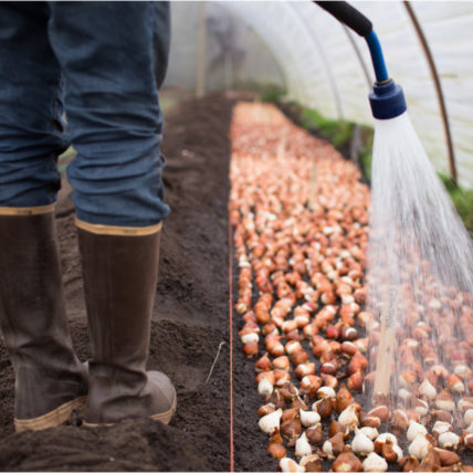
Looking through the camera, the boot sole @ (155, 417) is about 1030 mm away.
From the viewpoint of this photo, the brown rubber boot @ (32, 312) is 967 mm away.
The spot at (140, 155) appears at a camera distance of 890 mm.
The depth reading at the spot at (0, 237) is 940 mm.
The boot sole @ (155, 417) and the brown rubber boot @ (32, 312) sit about 274 mm from each other.
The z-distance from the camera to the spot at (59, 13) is 815 mm.
